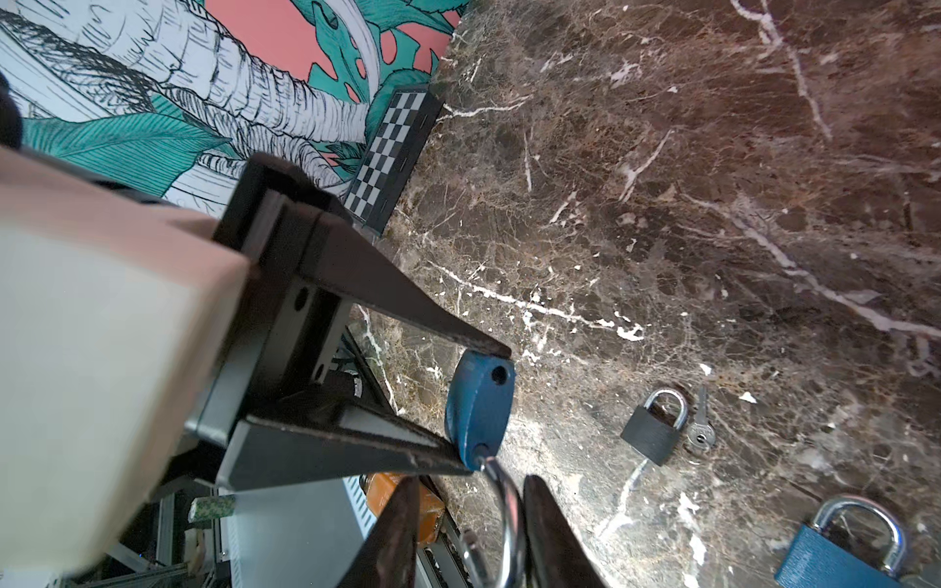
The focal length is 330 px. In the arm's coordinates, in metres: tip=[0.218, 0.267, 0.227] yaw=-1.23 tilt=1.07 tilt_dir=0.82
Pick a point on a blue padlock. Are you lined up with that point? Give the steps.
Blue padlock: pixel (478, 407)
Where the gripper would land if lowered straight down: (649, 474)
Gap right in the picture: about -0.004 m
Gap up in the picture: about 0.024 m
Picture right, in the arm's axes = (cos(yaw), sin(yaw)) = (cos(-1.23), sin(-1.23)) = (0.334, -0.942)
Picture up, in the arm's axes = (-sin(yaw), cos(yaw)) = (0.942, 0.334)
Move = gap right * picture right + gap up * picture up = -0.004 * (0.334, -0.942) + 0.024 * (0.942, 0.334) = (0.021, 0.012) m
New position = tip + move = (0.218, 0.267) + (0.021, 0.012) = (0.239, 0.279) m
Distance to move = sqrt(0.021^2 + 0.012^2) = 0.024 m
Lined up (within 0.02 m)? 0.024 >= 0.02, so no
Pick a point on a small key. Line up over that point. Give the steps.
Small key: pixel (701, 433)
Where the gripper would land if lowered straight down: (649, 474)
Gap right in the picture: about 0.040 m
Gap up in the picture: about 0.024 m
Picture right, in the arm's axes = (cos(yaw), sin(yaw)) = (cos(-1.23), sin(-1.23)) = (0.334, -0.942)
Picture up, in the arm's axes = (-sin(yaw), cos(yaw)) = (0.942, 0.334)
Move = gap right * picture right + gap up * picture up = 0.040 * (0.334, -0.942) + 0.024 * (0.942, 0.334) = (0.036, -0.030) m
New position = tip + move = (0.218, 0.267) + (0.036, -0.030) = (0.254, 0.237) m
Distance to move = sqrt(0.036^2 + (-0.030)^2) = 0.047 m
Lined up before moving (within 0.02 m)? 0.047 >= 0.02, so no
